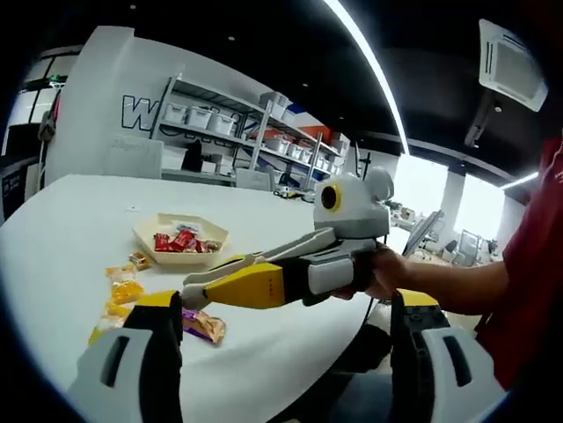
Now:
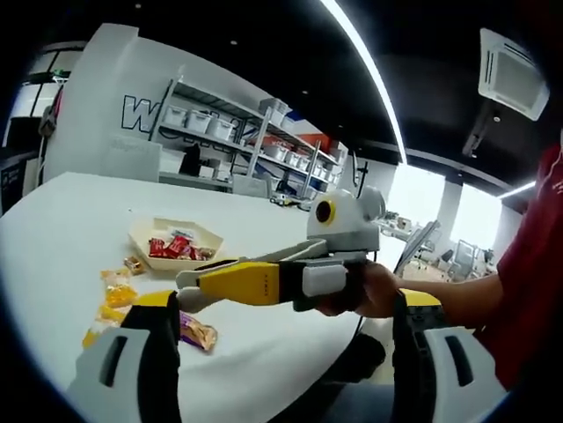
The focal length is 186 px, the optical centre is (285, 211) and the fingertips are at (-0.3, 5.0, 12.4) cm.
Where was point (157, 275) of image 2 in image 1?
[164, 269]
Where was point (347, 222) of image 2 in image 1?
[353, 208]
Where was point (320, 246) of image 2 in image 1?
[328, 234]
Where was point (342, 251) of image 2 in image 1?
[350, 239]
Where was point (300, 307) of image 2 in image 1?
[308, 303]
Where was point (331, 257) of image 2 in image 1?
[338, 249]
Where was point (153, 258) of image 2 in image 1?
[159, 252]
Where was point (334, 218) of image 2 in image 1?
[340, 203]
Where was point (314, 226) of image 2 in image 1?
[320, 213]
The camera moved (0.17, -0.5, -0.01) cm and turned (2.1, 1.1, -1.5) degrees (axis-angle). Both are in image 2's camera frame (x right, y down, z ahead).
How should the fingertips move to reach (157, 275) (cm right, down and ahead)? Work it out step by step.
Match in image 1: (164, 269)
Lens distortion: too large to triangulate
Depth by eye ≈ 24.4 cm
Right of the camera ≈ -21.3 cm
Down from the camera ≈ 10.7 cm
Offset = (right, down, depth) - fingertips = (-21.3, 10.7, 24.4) - (-0.3, 5.0, 12.4) = (-21.0, 5.7, 12.0) cm
Between the fingers? no
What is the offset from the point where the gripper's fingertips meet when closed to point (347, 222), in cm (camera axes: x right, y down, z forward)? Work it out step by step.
Match in image 1: (353, 208)
Lens distortion: small
Without the rotation = (353, 208) rotated by (-2.1, -1.1, 1.5) degrees = (349, 217)
Shift in y = 217 - 222 = -5 px, too small to triangulate
Depth by eye ≈ 17.6 cm
Right of the camera ≈ 6.1 cm
Down from the camera ≈ 1.1 cm
Offset = (right, down, depth) - fingertips = (6.1, 1.1, 17.6) - (-0.3, 5.0, 12.4) = (6.4, -3.9, 5.2) cm
Between the fingers? no
